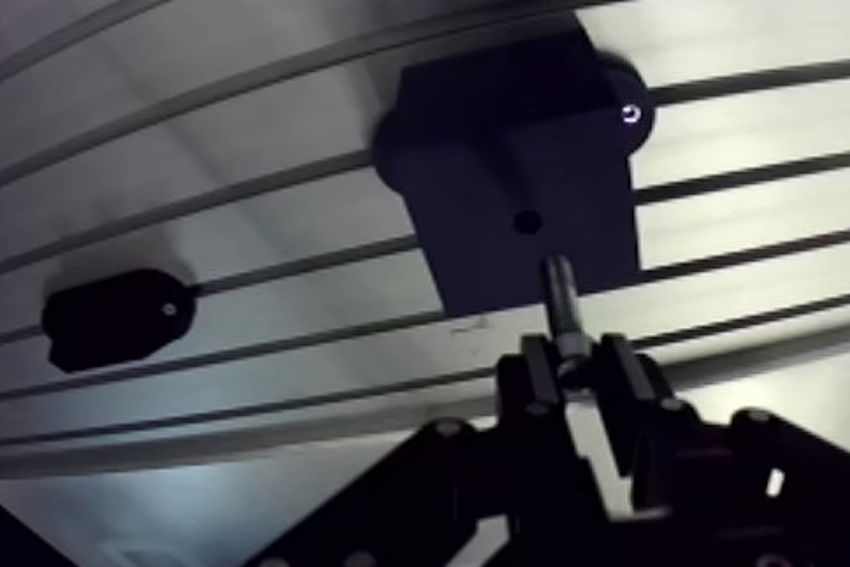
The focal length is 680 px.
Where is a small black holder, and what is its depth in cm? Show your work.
Position in the image: (513, 129)
Endpoints: (405, 197), (632, 151)
Apparent size = √((632 - 405)² + (197 - 151)²) = 232 px
True size ≈ 7.5 cm
Distance = focal length × true size / apparent size = 680 × 7.5 / 232 = 22.0 cm
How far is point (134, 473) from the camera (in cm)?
43.8
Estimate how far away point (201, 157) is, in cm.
28.3
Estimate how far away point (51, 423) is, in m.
0.425
